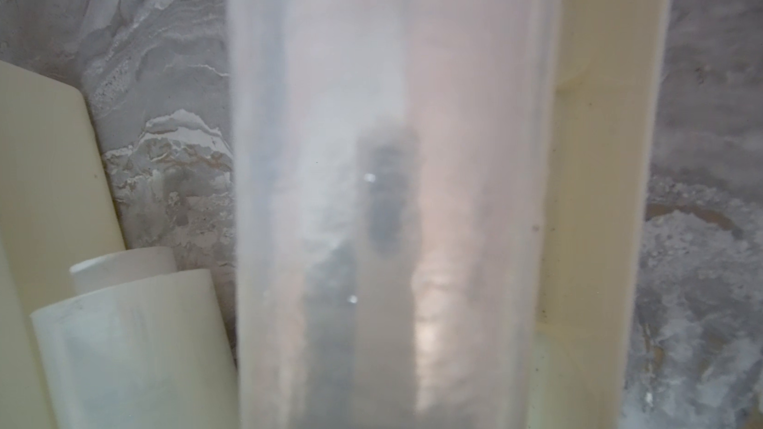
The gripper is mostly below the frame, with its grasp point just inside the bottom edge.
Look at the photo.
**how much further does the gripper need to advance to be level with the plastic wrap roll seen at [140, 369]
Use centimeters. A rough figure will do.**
3cm

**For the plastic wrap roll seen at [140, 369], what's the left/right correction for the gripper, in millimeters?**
97mm left

